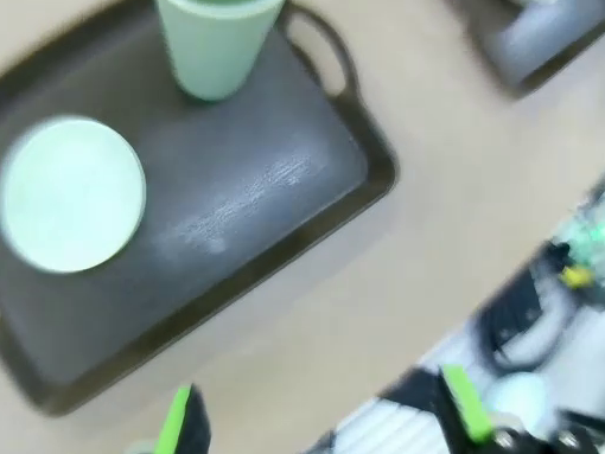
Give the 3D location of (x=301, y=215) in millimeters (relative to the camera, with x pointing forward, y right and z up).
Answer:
(387, 0, 11)

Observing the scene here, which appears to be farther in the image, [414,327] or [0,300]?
[414,327]

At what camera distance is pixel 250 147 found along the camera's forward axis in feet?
1.23

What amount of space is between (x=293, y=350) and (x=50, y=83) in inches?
12.72

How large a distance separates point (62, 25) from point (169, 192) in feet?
0.62

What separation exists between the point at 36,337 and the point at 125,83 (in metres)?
0.23

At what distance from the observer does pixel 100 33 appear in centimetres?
33.3

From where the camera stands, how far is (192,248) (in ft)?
1.17

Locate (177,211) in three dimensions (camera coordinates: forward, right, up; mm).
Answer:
(351, -105, 13)

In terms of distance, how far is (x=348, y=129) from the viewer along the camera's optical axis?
1.313ft

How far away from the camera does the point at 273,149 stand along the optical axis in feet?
1.25

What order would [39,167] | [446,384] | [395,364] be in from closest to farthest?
[446,384] → [39,167] → [395,364]

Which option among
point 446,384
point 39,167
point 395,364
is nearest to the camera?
point 446,384

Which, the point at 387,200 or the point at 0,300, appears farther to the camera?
the point at 387,200

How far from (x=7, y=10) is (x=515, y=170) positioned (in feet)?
1.84

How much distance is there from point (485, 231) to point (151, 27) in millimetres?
394

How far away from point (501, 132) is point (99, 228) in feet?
1.39

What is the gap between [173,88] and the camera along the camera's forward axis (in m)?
0.35

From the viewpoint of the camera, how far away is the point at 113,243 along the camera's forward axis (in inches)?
12.17

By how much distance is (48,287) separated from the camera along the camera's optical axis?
12.25 inches

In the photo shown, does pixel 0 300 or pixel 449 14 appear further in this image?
pixel 449 14

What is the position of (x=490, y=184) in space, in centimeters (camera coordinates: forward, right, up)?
(44.0, 20.6, 4.7)

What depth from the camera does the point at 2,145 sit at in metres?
0.30
